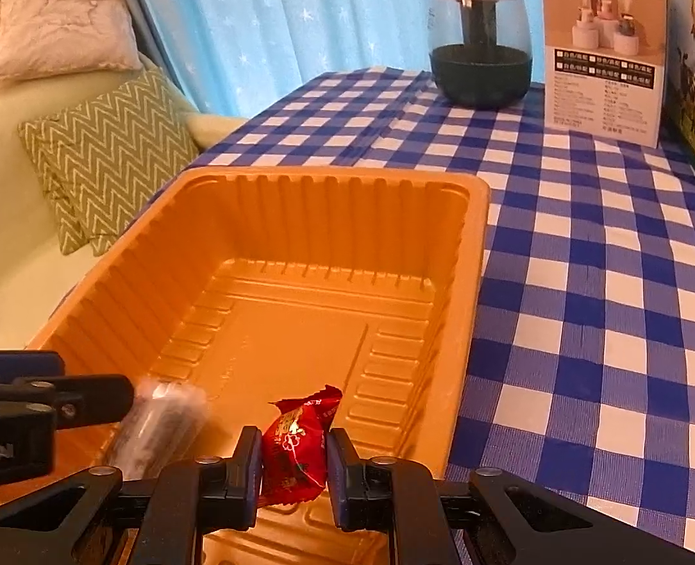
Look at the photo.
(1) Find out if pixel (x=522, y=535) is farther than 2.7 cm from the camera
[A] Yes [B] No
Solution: A
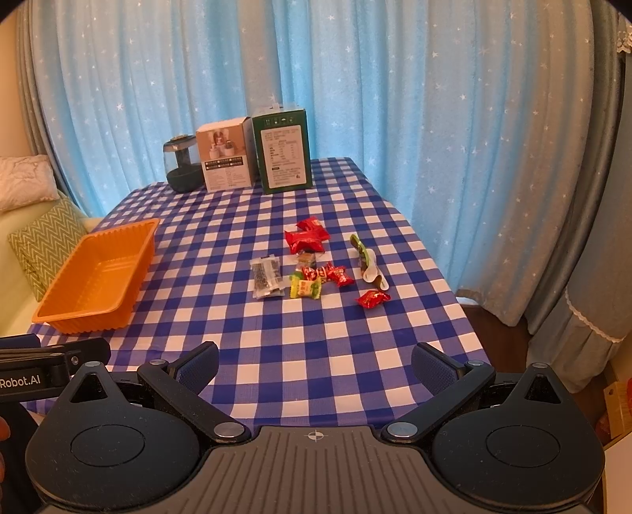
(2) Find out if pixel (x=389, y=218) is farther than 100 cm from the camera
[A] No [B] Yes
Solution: A
